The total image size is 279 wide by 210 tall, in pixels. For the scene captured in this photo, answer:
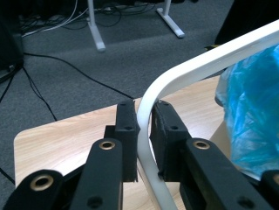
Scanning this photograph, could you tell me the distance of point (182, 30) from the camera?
6.030ft

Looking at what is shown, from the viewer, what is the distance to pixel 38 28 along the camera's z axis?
65.25 inches

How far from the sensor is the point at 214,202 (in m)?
0.052

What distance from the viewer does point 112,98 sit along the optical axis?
1288 millimetres

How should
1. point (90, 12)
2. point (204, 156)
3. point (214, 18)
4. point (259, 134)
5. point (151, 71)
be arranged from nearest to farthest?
point (204, 156) → point (259, 134) → point (151, 71) → point (90, 12) → point (214, 18)

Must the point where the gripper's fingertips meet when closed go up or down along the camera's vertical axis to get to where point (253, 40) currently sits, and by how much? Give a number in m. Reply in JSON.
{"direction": "up", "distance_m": 0.046}

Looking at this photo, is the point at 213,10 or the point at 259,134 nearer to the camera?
the point at 259,134

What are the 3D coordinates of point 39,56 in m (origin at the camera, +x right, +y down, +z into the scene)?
(-0.805, -0.390, 1.458)

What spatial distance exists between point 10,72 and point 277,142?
1566mm

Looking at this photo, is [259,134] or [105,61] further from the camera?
[105,61]

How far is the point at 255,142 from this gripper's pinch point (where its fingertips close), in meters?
0.143

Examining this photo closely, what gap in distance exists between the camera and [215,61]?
0.117 metres

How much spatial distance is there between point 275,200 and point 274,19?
160.5 cm

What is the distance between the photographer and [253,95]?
0.208 m

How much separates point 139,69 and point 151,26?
604 millimetres

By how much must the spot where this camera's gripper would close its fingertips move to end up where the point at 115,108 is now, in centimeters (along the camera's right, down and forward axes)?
(-6.4, 0.3, 38.1)

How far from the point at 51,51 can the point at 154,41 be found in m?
0.887

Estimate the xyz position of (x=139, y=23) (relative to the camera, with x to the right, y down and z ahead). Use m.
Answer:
(-0.008, -0.797, 1.852)

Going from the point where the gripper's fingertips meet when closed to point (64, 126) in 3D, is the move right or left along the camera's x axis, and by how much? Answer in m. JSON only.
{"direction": "left", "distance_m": 0.184}

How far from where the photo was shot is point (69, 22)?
5.741ft

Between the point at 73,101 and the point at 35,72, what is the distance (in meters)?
0.413

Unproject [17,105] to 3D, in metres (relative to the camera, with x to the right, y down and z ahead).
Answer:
(-0.804, 0.003, 1.174)

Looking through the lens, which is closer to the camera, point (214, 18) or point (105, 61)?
point (105, 61)

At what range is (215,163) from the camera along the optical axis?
6.3cm

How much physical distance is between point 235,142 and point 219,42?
1614 mm

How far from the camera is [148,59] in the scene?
1.555 meters

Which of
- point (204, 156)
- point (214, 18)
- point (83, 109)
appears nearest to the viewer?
point (204, 156)
